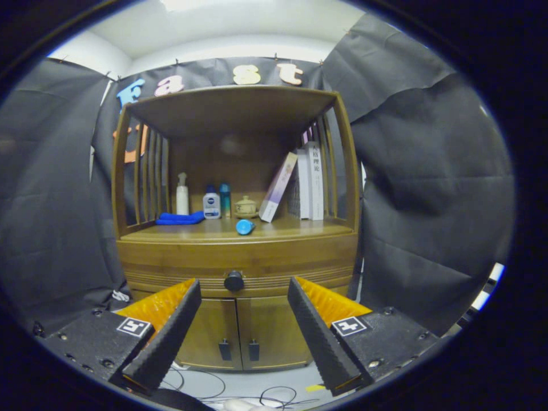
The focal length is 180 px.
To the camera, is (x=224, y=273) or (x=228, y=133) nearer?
(x=224, y=273)

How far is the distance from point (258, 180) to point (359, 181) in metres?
0.691

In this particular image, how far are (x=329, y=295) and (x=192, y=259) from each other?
28.9 centimetres

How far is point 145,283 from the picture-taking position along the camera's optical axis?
0.968ft

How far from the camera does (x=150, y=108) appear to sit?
315mm

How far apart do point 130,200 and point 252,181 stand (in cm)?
76.6

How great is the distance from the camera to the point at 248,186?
669 millimetres

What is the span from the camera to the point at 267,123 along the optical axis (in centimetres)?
54.8

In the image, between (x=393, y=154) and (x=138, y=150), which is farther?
(x=393, y=154)

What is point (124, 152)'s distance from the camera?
0.302 m

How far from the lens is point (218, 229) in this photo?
440 mm

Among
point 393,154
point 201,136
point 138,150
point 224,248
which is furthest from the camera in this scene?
point 393,154

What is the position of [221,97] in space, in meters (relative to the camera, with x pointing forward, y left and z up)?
(0.347, 0.110, 0.294)

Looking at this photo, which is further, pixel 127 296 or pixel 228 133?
pixel 127 296

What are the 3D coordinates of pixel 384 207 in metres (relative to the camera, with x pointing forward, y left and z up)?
(0.867, -0.607, -0.009)

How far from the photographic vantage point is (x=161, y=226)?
17.99 inches

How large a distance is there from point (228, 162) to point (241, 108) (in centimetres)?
27.7

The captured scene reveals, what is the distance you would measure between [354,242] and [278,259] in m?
0.171

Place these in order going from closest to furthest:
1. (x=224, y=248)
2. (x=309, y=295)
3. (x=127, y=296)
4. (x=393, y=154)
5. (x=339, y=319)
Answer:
(x=339, y=319) < (x=309, y=295) < (x=224, y=248) < (x=393, y=154) < (x=127, y=296)

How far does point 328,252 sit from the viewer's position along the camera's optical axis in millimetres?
357

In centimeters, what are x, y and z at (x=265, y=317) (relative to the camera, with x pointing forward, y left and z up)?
(34.4, 0.7, -29.2)

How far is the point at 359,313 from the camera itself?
0.261 feet

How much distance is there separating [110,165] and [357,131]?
1.541 m
